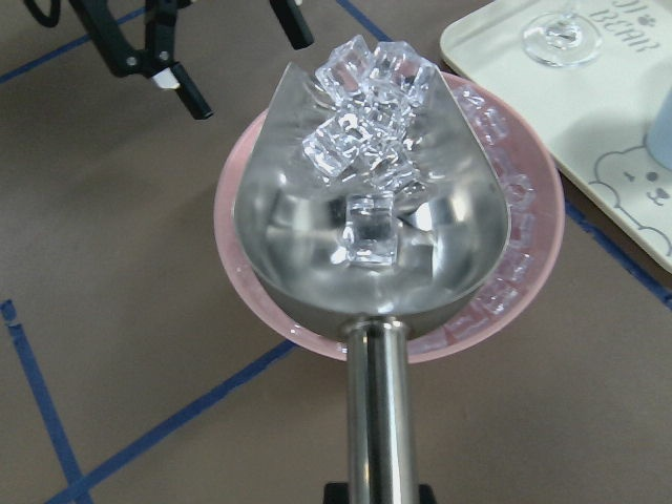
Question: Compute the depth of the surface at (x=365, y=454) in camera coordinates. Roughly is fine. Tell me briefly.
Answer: 12 centimetres or so.

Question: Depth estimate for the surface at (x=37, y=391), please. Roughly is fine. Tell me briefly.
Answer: 34 centimetres, roughly.

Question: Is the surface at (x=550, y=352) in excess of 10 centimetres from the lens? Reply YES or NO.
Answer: YES.

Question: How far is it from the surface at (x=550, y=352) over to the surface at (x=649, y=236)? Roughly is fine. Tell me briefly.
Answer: Around 12 centimetres.

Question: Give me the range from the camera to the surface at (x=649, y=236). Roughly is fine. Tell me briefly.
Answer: The depth is 36 centimetres.

